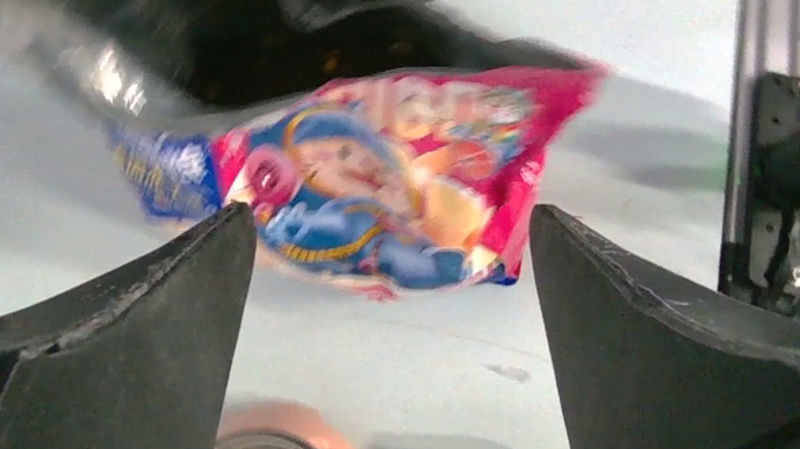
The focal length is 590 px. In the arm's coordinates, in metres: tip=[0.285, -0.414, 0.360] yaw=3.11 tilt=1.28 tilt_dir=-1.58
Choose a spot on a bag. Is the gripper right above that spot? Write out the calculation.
Bag: at (400, 185)
Where the gripper would land: (422, 333)
Gap right in the picture ~ -0.005 m
Gap up in the picture ~ 0.054 m
Picture right, in the arm's axes = (cos(yaw), sin(yaw)) = (cos(3.11), sin(3.11)) = (-1.000, 0.032)
Picture up, in the arm's axes = (-sin(yaw), cos(yaw)) = (-0.032, -1.000)
Move = gap right * picture right + gap up * picture up = -0.005 * (-1.000, 0.032) + 0.054 * (-0.032, -1.000) = (0.003, -0.054) m
Target = tip + move = (0.285, -0.414) + (0.003, -0.054) = (0.288, -0.468) m
Length of the move = sqrt(0.003**2 + (-0.054)**2) = 0.054 m
Lined up (within 0.02 m)? 0.054 >= 0.02, so no
